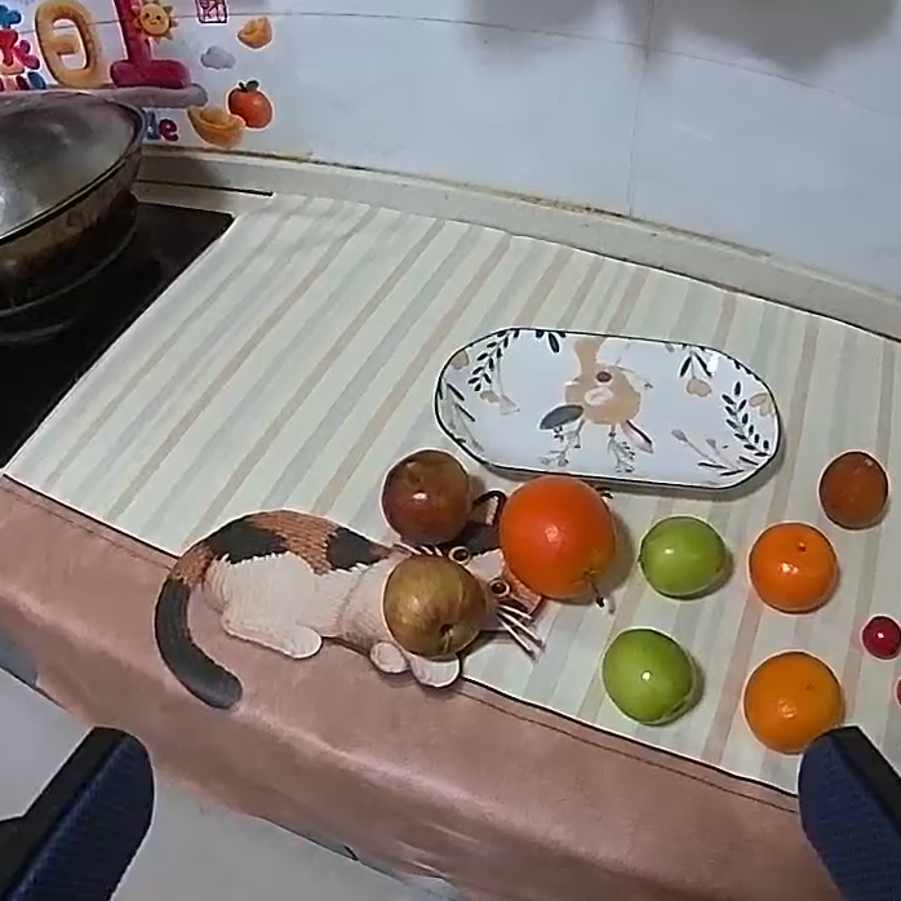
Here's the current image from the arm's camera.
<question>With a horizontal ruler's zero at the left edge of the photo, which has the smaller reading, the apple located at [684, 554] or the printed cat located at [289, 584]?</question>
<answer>the printed cat</answer>
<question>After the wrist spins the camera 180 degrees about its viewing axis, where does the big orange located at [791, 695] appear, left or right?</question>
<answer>left</answer>
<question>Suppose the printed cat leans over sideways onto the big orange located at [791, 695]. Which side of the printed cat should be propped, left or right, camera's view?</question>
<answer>right</answer>
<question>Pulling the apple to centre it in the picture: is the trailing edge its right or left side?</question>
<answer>right</answer>
